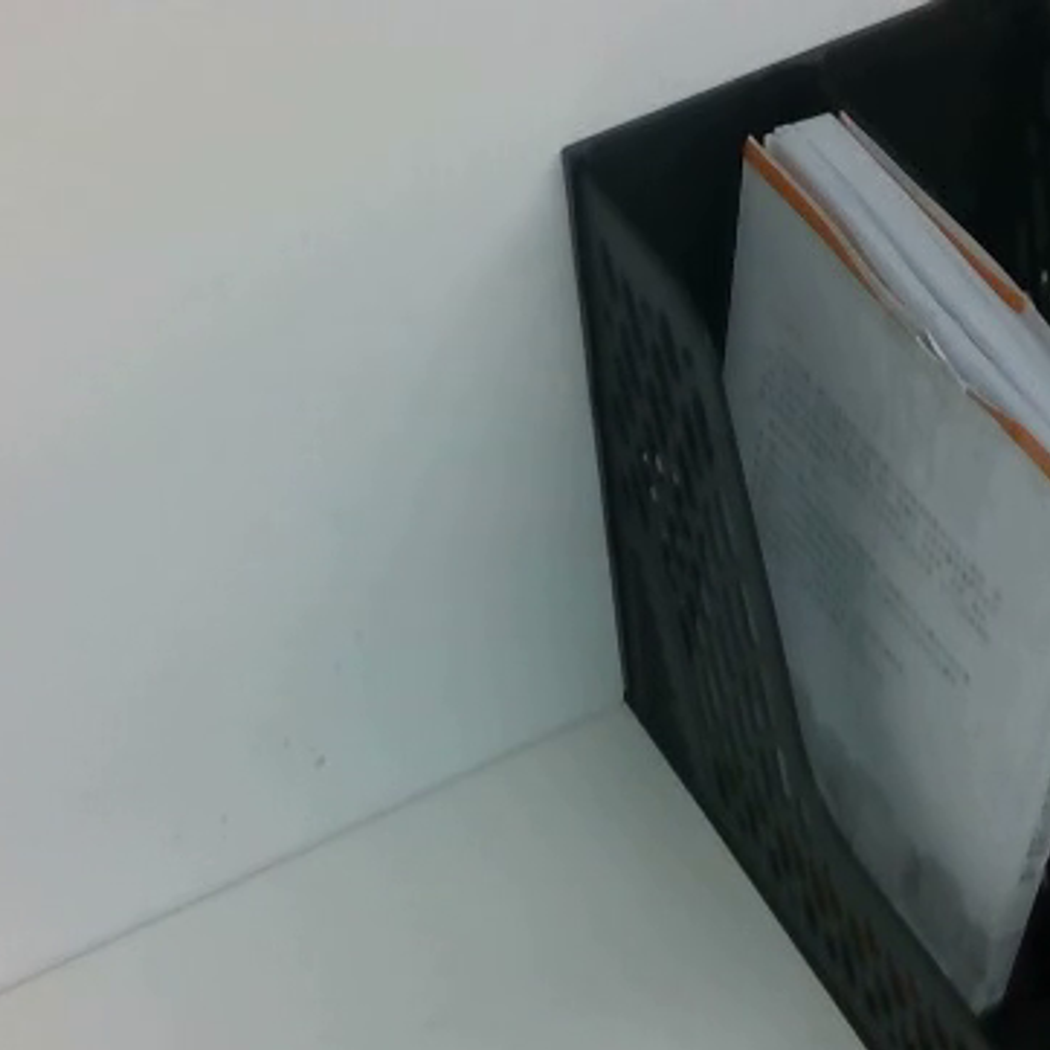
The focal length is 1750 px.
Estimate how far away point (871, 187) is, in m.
0.516
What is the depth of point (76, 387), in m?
0.521
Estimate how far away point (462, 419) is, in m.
0.600
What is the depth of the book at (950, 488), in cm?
52.9
